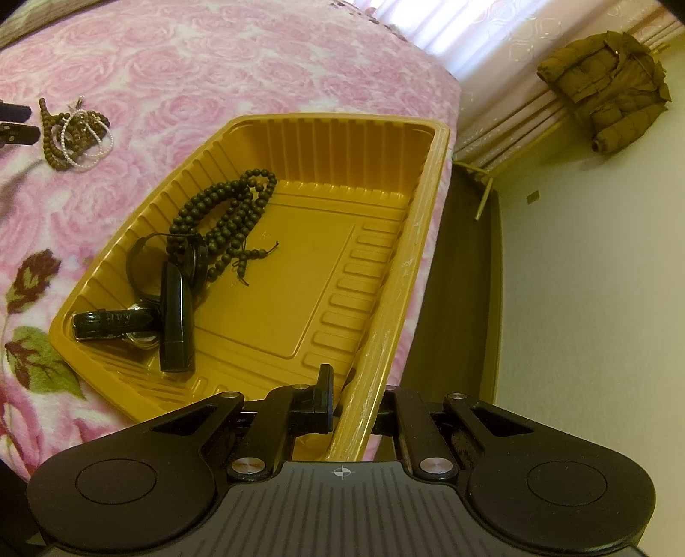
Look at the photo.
1. pixel (252, 393) vs pixel (422, 36), which is further away
pixel (422, 36)
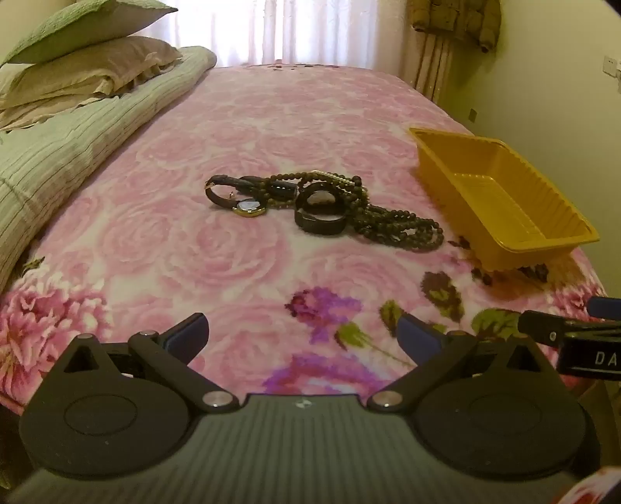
2. pixel (388, 375) vs pixel (236, 293), which is further away
pixel (236, 293)
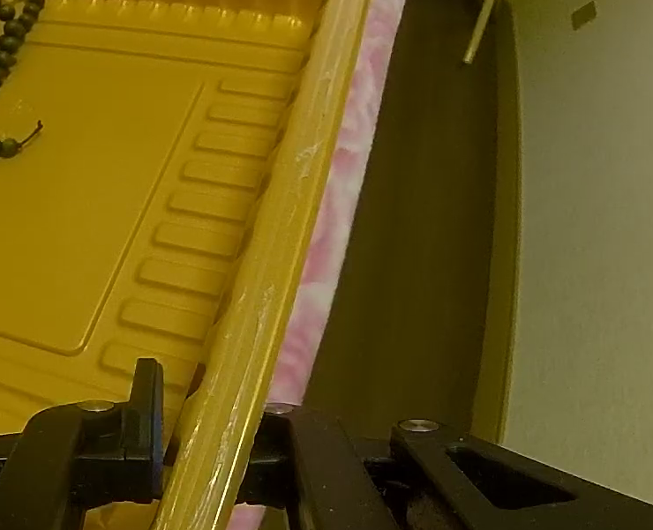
3. pixel (540, 6) vs pixel (73, 384), which is further away
pixel (540, 6)
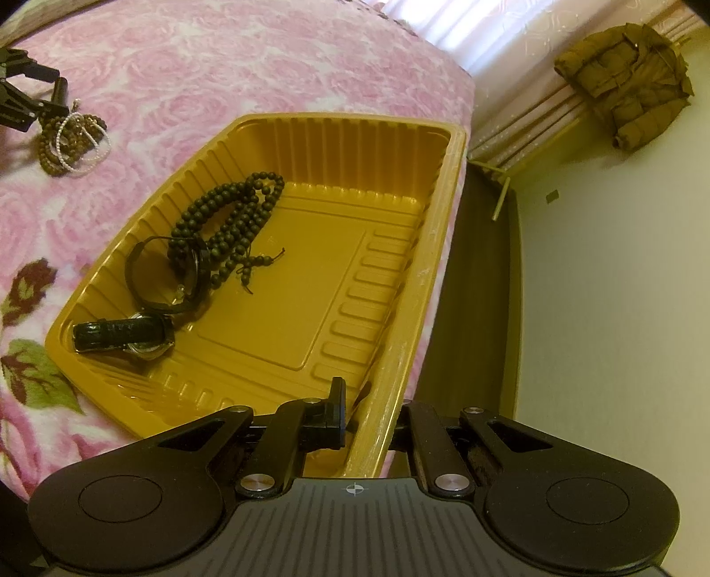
4. pixel (200, 234) vs pixel (311, 34), which is further away
pixel (311, 34)
